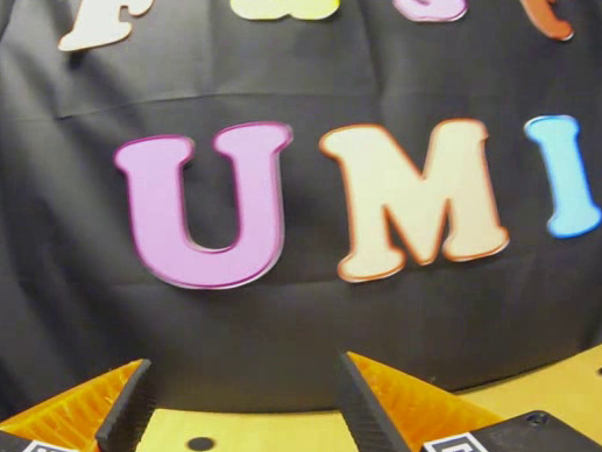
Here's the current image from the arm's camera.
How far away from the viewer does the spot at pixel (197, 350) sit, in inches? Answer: 26.1in
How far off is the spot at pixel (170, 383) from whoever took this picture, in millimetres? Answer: 677mm
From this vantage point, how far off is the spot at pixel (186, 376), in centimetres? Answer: 67.3cm
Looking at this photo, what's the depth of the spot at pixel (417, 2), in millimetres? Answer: 713mm
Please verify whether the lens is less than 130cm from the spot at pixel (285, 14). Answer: Yes
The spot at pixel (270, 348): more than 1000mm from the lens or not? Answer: No
